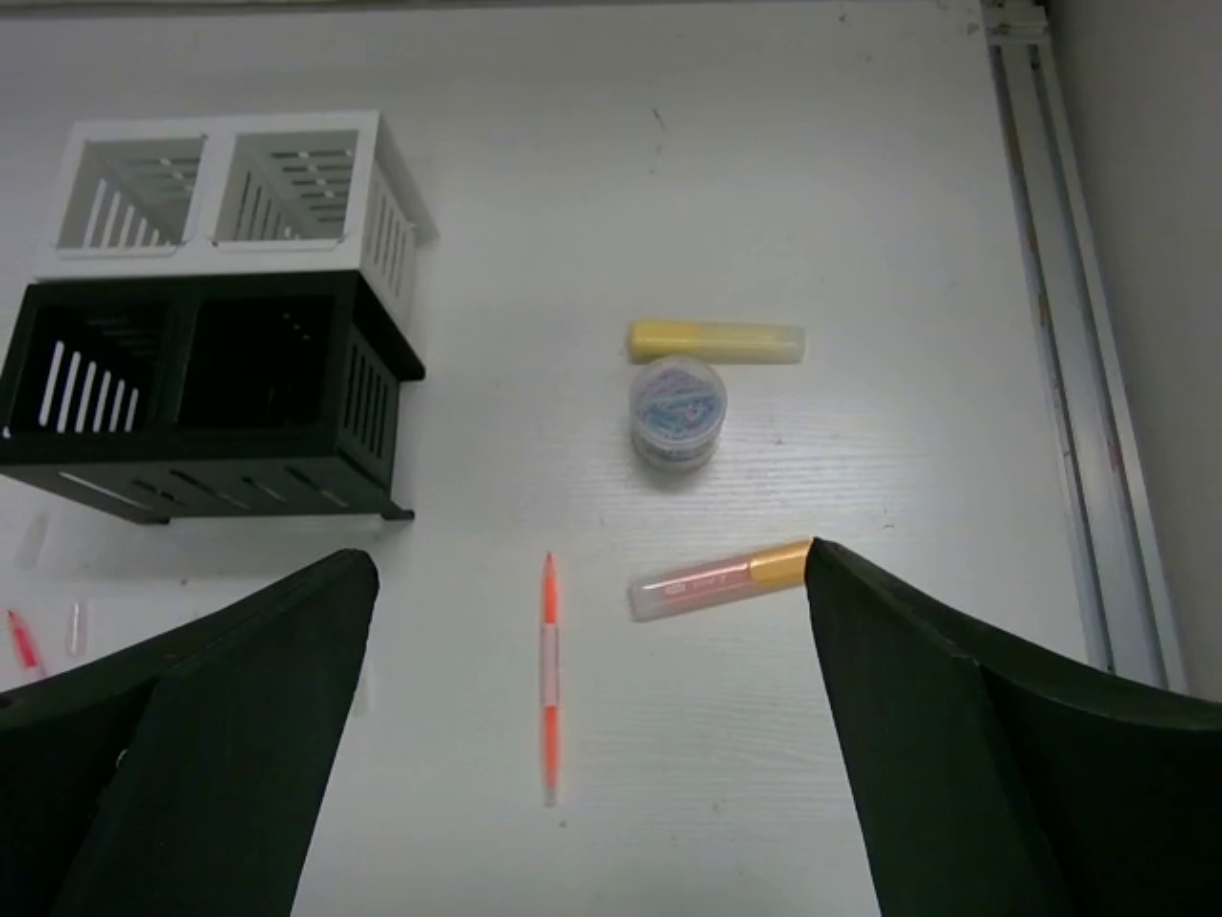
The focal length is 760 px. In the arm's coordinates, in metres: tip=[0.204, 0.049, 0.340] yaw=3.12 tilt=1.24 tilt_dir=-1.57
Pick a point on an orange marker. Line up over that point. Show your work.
Orange marker: pixel (548, 639)
Spot straight below the gripper: (637, 687)
Gap right in the image ≈ -0.054 m
Gap up in the image ≈ 0.029 m
Image right, in the arm's axes = (cos(yaw), sin(yaw)) = (cos(3.12), sin(3.12)) = (-1.000, 0.022)
Image up, in the arm's axes = (-sin(yaw), cos(yaw)) = (-0.022, -1.000)
Move = gap right · image right + gap up · image up = -0.054 · (-1.000, 0.022) + 0.029 · (-0.022, -1.000) = (0.053, -0.030) m
Goal = tip + move = (0.204, 0.049) + (0.053, -0.030) = (0.257, 0.019) m
Distance to move = √(0.053² + (-0.030)²) = 0.061 m
Already lined up (within 0.02 m)? 0.061 ≥ 0.02, so no
